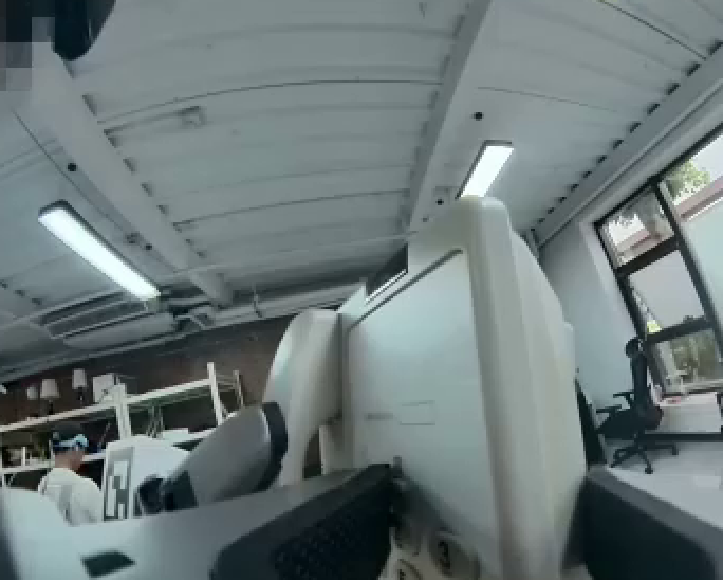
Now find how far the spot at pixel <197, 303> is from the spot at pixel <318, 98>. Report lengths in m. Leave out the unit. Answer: 2.59
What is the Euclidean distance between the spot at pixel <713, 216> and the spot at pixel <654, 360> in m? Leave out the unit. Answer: 1.68
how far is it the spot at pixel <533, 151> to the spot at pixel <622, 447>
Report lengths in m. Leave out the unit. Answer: 3.19
